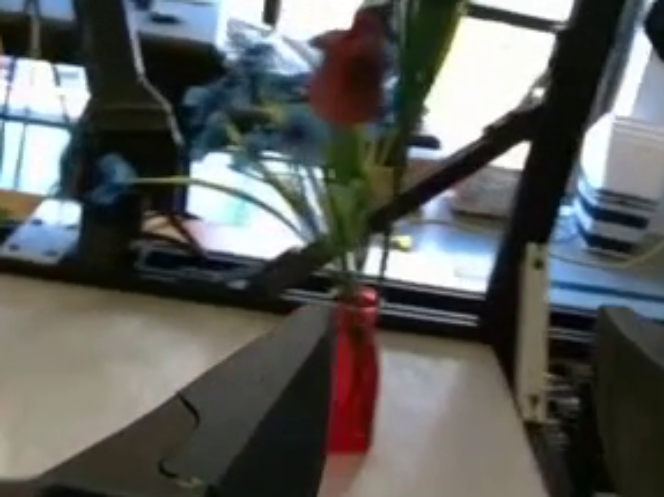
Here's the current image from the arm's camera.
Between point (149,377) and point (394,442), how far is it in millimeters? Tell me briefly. About 194 millimeters, straight-line.
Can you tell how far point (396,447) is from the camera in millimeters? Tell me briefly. Depth: 566 millimeters.
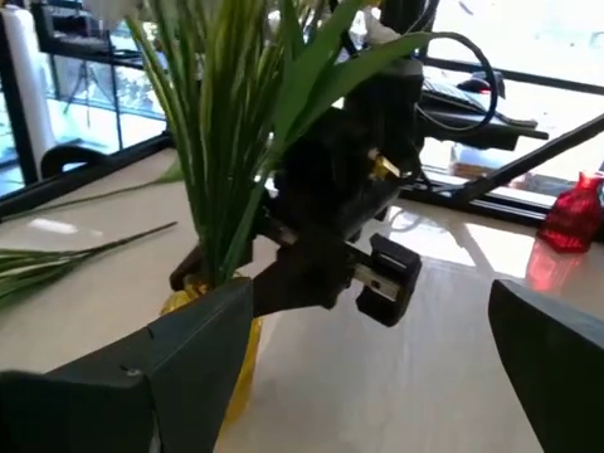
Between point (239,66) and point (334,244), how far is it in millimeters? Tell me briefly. About 109 millimeters, straight-line.
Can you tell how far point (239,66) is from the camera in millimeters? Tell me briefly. Depth: 202 millimeters.
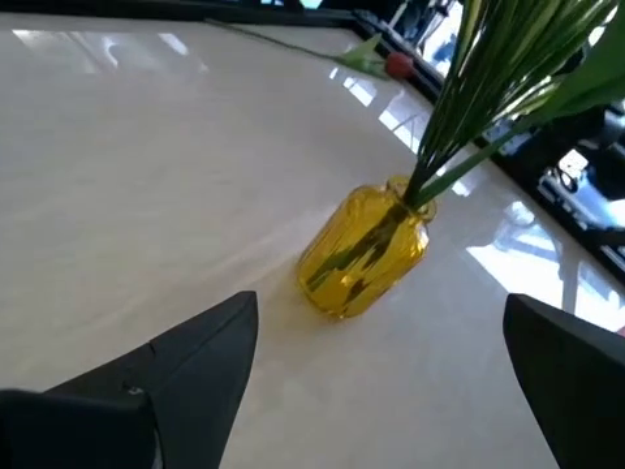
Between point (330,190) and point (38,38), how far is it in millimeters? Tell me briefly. About 264 millimeters, straight-line.
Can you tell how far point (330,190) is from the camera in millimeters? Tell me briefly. Depth: 400 millimeters.
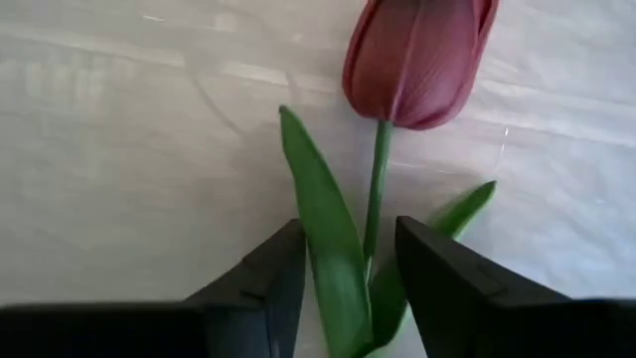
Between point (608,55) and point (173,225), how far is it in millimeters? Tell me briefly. About 175 millimeters, straight-line.
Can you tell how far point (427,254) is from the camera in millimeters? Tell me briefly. Depth: 80 millimeters.
